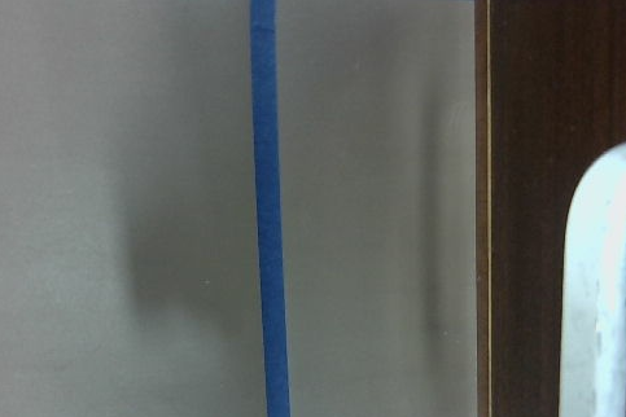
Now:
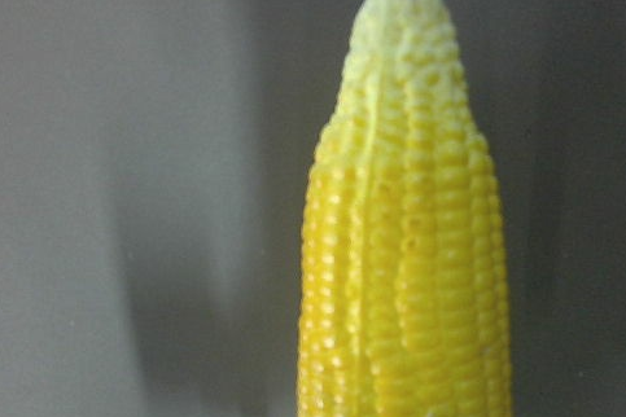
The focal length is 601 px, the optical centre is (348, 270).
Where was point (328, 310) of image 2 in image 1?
out of view
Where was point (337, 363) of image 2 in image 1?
out of view
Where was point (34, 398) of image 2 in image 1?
out of view
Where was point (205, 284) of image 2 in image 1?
out of view
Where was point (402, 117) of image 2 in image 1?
out of view
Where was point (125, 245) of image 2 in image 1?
out of view
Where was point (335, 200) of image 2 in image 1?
out of view
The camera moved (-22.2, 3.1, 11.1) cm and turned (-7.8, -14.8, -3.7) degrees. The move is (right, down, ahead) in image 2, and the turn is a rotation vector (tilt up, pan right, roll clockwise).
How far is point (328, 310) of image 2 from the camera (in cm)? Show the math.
In image 1: out of view, so can't triangulate
Depth by eye ≈ 12.0 cm
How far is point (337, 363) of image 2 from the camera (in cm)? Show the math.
In image 1: out of view, so can't triangulate
Depth by eye ≈ 12.0 cm
